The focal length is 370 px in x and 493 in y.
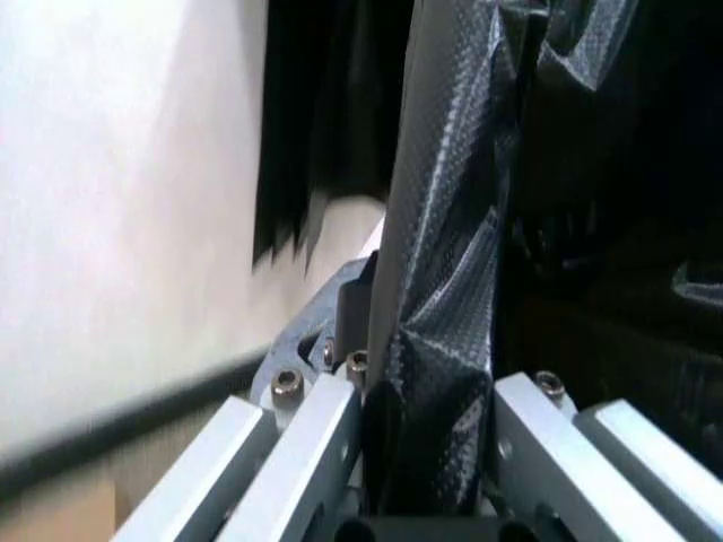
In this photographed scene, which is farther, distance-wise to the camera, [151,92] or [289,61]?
[151,92]

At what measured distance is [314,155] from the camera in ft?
1.166

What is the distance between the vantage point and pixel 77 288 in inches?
15.23

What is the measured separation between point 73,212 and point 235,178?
0.160 meters

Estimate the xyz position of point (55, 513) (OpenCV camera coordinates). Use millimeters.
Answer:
(-313, 185, 375)

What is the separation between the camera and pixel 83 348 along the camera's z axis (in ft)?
1.358

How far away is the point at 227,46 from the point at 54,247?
0.759 ft

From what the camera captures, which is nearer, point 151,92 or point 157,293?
point 151,92

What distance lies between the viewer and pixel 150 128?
14.44 inches

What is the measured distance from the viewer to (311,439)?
0.236 feet

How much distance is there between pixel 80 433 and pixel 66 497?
62 millimetres

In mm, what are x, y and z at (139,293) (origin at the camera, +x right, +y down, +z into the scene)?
(-255, 17, 423)

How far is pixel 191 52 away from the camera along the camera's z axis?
1.183ft

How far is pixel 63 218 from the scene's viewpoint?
35.8 cm

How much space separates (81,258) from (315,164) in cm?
25.7

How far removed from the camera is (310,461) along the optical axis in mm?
68

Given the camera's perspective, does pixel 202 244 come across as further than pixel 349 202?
No
